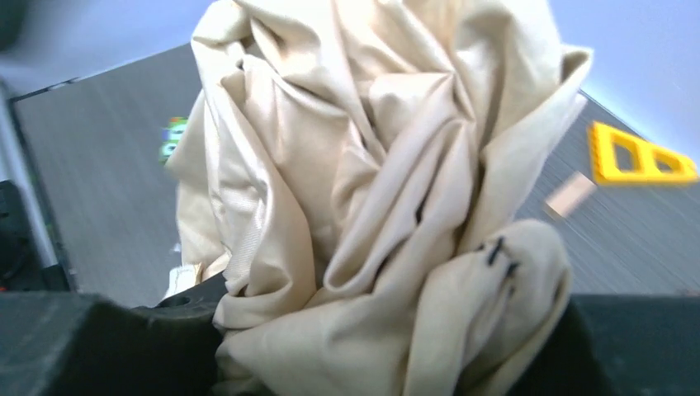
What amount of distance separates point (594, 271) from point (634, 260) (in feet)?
0.18

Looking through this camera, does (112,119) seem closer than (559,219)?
No

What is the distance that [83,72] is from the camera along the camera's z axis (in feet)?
1.74

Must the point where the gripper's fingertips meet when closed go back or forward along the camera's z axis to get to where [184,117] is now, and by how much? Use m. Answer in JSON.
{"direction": "forward", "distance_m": 0.312}

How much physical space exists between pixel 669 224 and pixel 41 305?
581mm

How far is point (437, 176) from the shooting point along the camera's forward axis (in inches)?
2.80

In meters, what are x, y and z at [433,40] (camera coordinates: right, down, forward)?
(0.017, -0.034, 0.076)

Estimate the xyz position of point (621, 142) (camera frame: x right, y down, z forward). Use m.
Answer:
(0.372, -0.078, 0.486)

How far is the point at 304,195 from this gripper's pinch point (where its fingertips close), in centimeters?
7.1

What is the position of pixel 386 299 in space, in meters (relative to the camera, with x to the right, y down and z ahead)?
(0.006, 0.018, 0.065)

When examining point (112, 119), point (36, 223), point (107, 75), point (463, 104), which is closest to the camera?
point (463, 104)

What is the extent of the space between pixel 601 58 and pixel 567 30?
0.221 feet

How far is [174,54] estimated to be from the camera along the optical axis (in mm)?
542

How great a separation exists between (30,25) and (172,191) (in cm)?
32.6

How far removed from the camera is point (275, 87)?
3.11 inches

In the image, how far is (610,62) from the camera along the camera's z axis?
0.51 meters

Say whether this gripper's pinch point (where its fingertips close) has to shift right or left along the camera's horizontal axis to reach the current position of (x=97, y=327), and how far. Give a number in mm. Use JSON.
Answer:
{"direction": "left", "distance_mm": 22}

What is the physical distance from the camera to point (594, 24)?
1.668 feet

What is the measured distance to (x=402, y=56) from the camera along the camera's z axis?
8.0cm

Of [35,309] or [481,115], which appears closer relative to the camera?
[35,309]

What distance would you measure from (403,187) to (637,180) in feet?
1.71

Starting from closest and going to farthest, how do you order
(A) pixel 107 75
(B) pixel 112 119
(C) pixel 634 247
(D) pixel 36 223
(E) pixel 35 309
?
(E) pixel 35 309
(D) pixel 36 223
(C) pixel 634 247
(B) pixel 112 119
(A) pixel 107 75

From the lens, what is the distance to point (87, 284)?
361mm

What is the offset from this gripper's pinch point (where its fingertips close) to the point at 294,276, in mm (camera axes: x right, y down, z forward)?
(-9, 0, -74)

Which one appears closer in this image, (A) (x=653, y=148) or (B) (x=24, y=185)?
(B) (x=24, y=185)

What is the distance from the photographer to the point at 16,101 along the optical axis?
0.48 m

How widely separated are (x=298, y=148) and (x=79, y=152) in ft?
1.61
